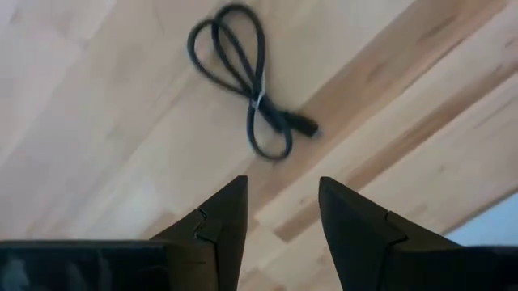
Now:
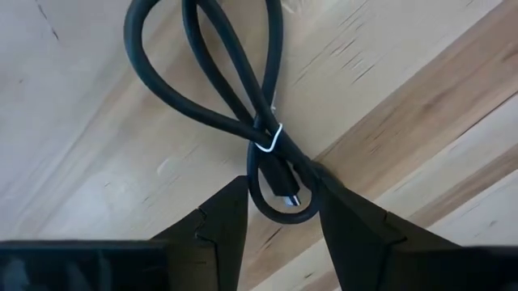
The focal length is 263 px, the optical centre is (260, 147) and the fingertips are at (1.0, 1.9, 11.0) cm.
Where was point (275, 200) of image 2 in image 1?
[274, 140]
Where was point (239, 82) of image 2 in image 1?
[241, 67]
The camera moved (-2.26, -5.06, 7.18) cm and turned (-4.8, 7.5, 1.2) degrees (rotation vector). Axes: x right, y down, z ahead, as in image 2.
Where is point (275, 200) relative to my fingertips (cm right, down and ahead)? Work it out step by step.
Same point in image 1: (274, 140)
Lens distortion: small
Corrected for the turn = (274, 140) rotated by (4.8, -7.5, -1.2) degrees = (239, 118)
Shift in y = 118 - 200 = -82 px
Pixels from centre = 118 - 147 = -29 px
Depth = (focal length * move down - pixels from centre * move ahead) / shift = (263 * (-5.06) - (-29) * 7.18) / (-82) = (-1330.78 - (-208.22)) / (-82) = -1122.56 / (-82) = 13.7 cm
Right of the camera = (x - centre x) * depth / focal length = (275 - 260) * 13.7 / 263 = 0.8 cm
Down from the camera = (y - centre y) * depth / focal length = (200 - 147) * 13.7 / 263 = 2.8 cm
From the fingertips = (right, down, depth) - fingertips = (0.8, 2.8, 13.7) - (1.0, 1.9, 11.0) = (-0.2, 0.9, 2.7) cm
If I closed now, would that point be between the fingertips? no
